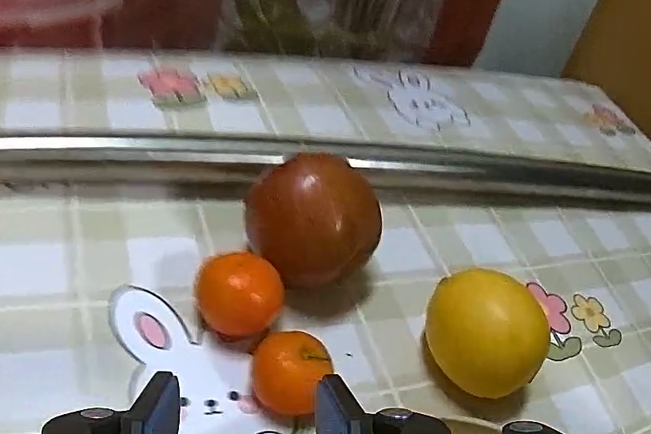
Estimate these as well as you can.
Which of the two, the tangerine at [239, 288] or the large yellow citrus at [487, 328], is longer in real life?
the large yellow citrus
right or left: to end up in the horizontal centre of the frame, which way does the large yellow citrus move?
left
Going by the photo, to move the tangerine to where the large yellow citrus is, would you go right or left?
right
